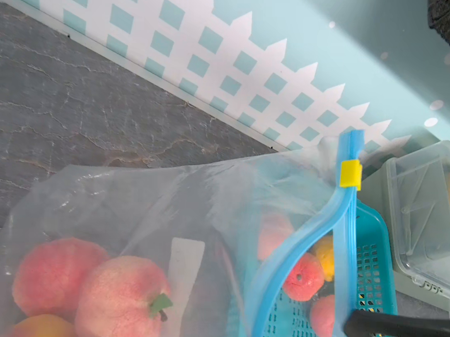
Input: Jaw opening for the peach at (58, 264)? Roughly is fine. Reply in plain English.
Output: Edge to edge, the peach at (58, 264) spans 6 cm.
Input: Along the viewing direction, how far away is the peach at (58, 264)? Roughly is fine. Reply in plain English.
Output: The peach at (58, 264) is at a depth of 25 cm.
